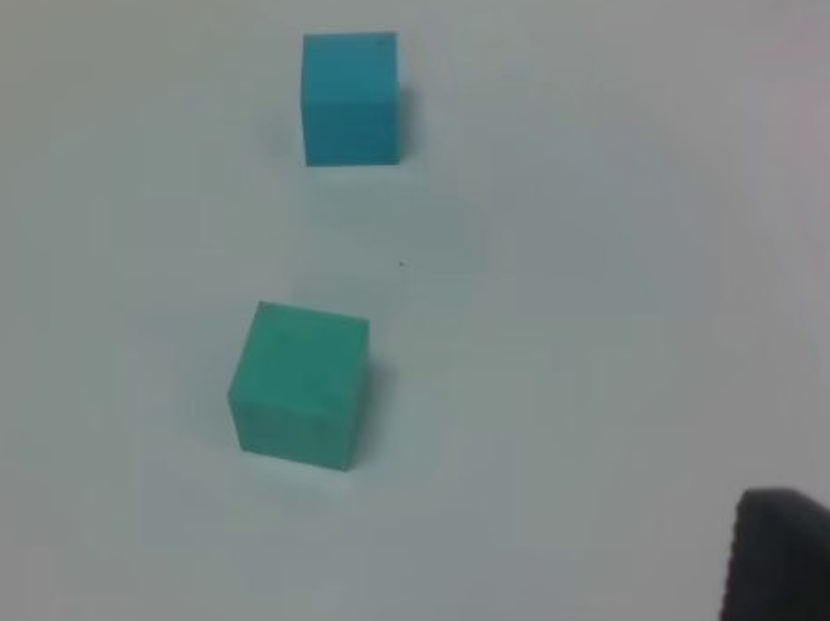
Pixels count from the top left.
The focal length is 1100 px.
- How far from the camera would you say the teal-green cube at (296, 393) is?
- 36.3 centimeters
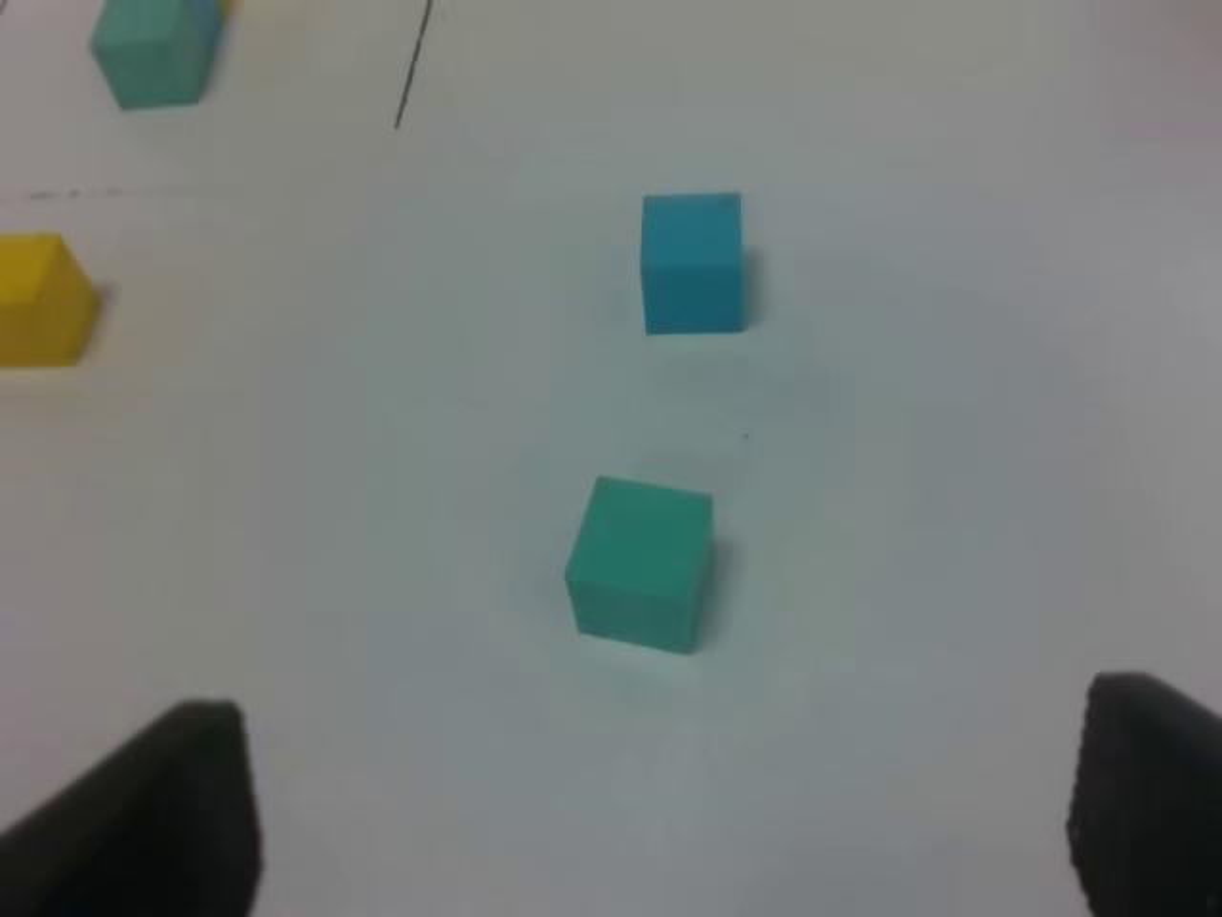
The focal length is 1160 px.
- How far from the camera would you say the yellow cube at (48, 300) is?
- 48.2 centimeters
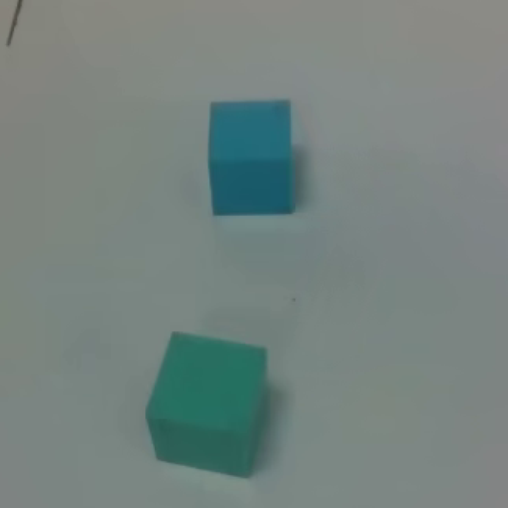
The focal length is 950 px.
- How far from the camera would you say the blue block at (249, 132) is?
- 45.9 centimeters
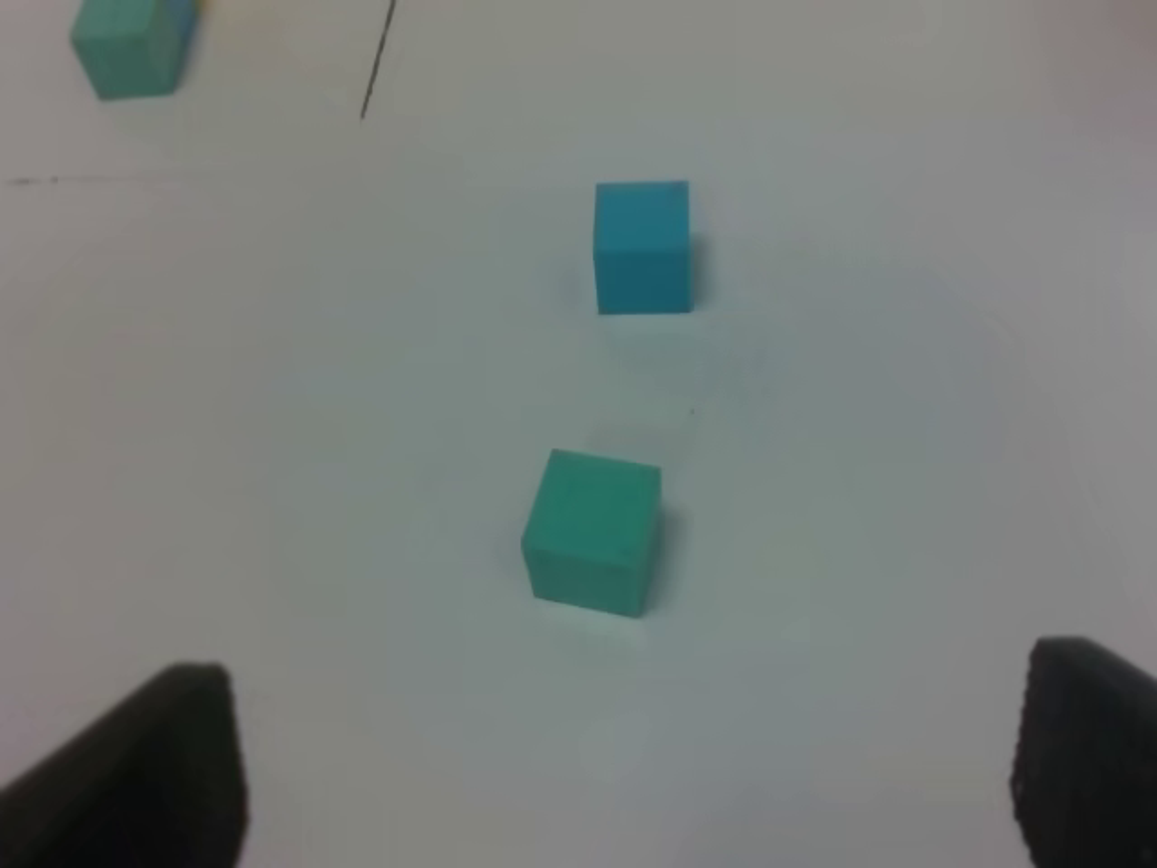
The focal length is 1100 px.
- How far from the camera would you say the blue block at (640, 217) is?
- 45.9 centimeters
